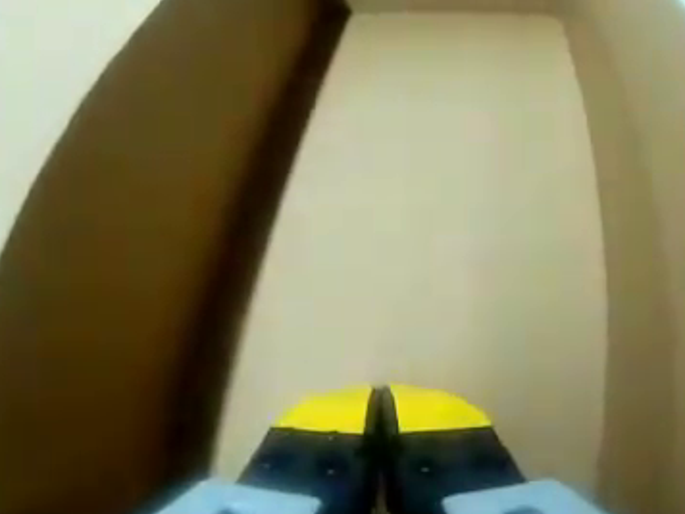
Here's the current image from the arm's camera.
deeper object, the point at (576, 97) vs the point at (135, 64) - the point at (576, 97)
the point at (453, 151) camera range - 161 millimetres
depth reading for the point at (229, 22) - 140 millimetres
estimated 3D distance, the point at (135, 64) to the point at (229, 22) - 55 millimetres
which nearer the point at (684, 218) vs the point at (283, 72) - the point at (684, 218)
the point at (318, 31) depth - 212 millimetres
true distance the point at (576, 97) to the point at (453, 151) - 70 millimetres
